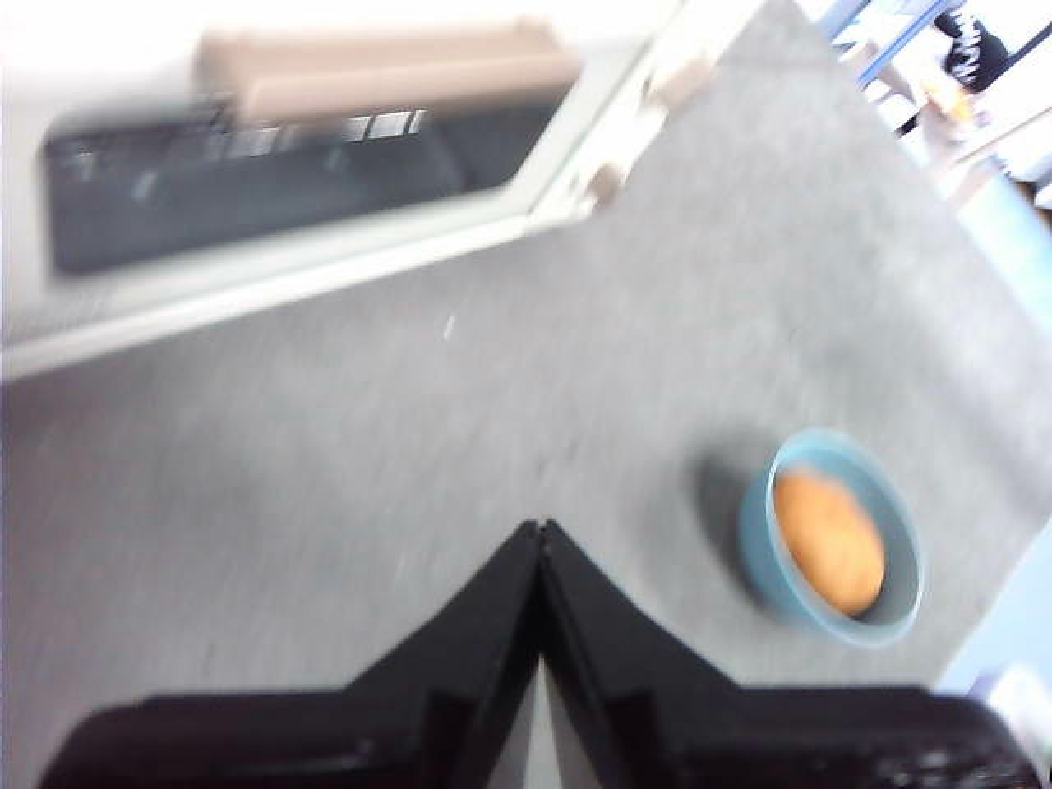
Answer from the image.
For a two-finger grasp, how wide is the blue bowl (centimetres)?
Answer: 12.1 centimetres
From this vantage point, how far off is the blue bowl (centimetres)?
Answer: 47.4 centimetres
